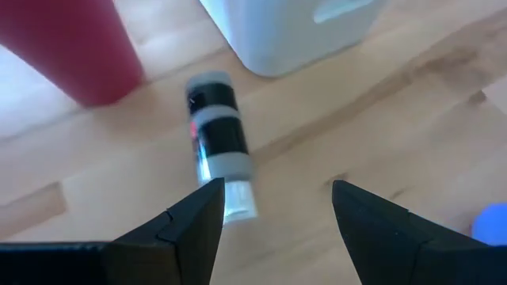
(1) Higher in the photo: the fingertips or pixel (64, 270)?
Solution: The fingertips
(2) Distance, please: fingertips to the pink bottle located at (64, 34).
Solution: Around 0.136 metres
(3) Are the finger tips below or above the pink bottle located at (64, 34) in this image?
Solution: Below
